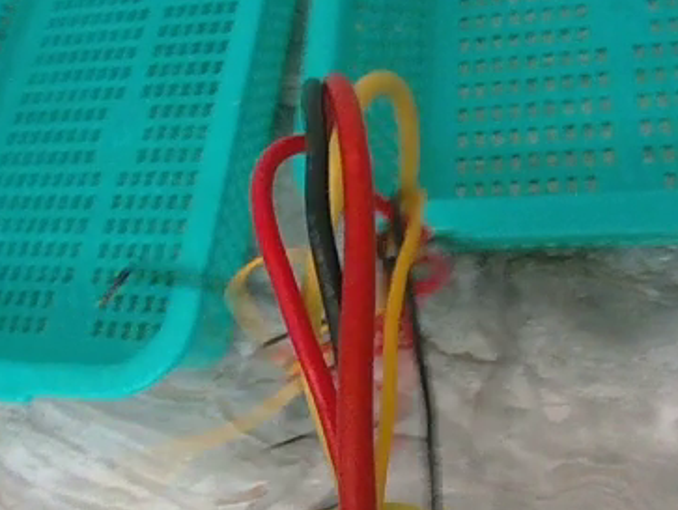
The surface at <126, 184> and the surface at <645, 320>: distance? A rough figure will do.
29 centimetres
What distance separates the surface at <152, 219> from the camera? A rough figure will do.
41 centimetres
For the surface at <626, 86> and the surface at <602, 454>, how much farther from the camera is the first? A rough figure will do.
6 centimetres
Could you estimate how far the surface at <126, 184> is from the camera? A rough figure will do.
42 centimetres
Tell me the distance from the camera to the surface at <589, 107>. A rough figure will do.
37 centimetres
Estimate how far the surface at <152, 219> lies from the surface at <626, 86> in the physical scene. A rough figure will do.
26 centimetres
How far do you reckon the surface at <602, 454> is from the surface at <589, 107>? A rough figure will do.
17 centimetres
